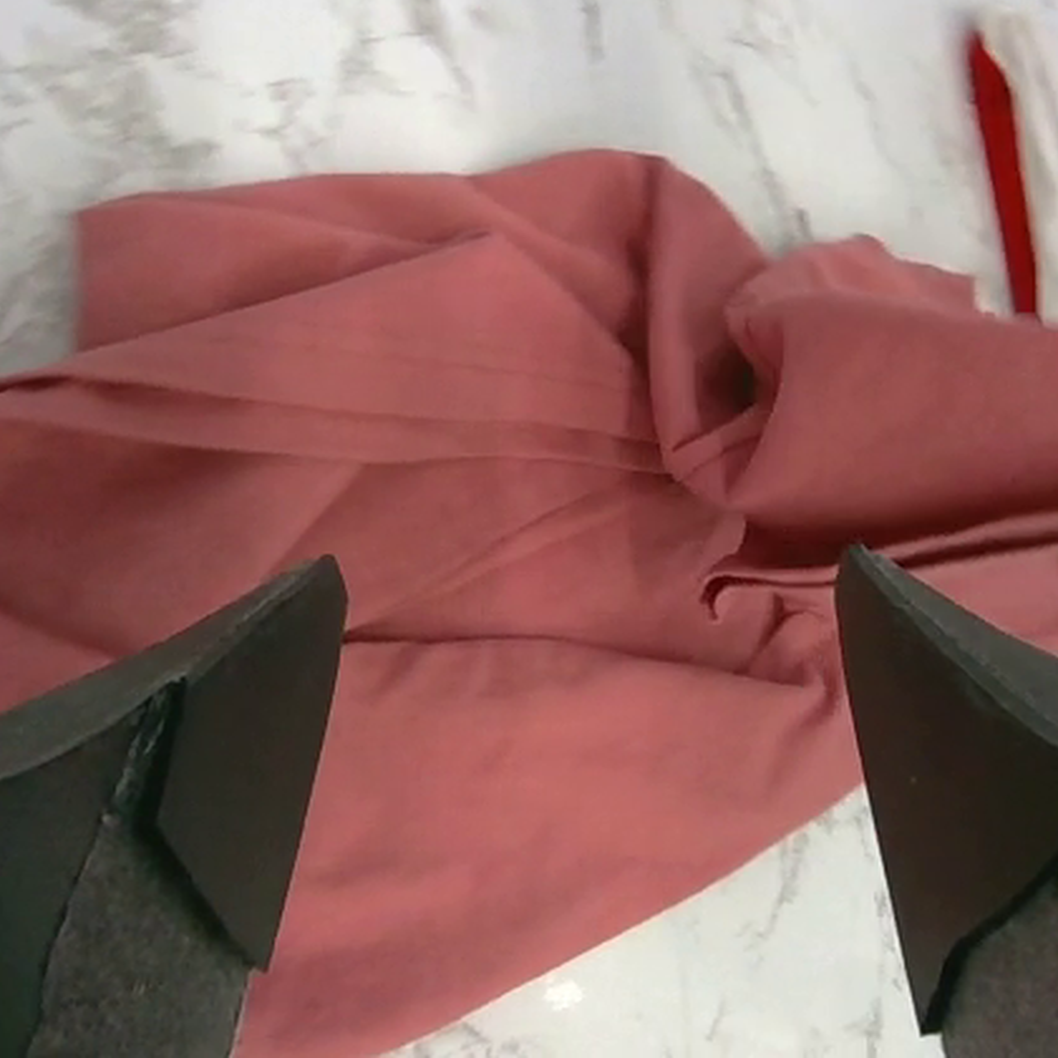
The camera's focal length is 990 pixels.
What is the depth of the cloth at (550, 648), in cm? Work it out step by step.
Physical span ≈ 24.6 cm
Endpoints: (505, 172), (579, 947)
Span in pixels = √((579 - 505)² + (947 - 172)²) = 779 px
Distance = focal length · physical span / span in pixels = 990 · 24.6 / 779 = 31.3 cm
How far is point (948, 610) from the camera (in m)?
0.116
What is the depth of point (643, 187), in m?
0.340
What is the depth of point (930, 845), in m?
0.107
